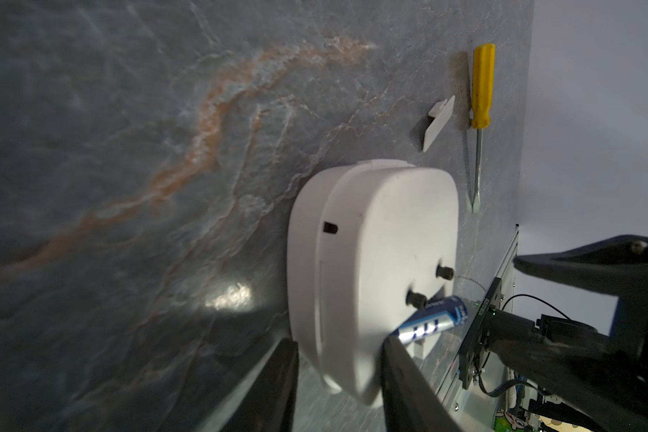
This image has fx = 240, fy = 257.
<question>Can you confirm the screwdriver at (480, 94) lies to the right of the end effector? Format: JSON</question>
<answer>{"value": true}</answer>
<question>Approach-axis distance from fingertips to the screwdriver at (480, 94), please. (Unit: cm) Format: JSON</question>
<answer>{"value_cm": 18.4}</answer>
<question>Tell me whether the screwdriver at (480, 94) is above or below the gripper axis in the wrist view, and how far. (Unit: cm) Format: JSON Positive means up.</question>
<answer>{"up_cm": 7.9}</answer>
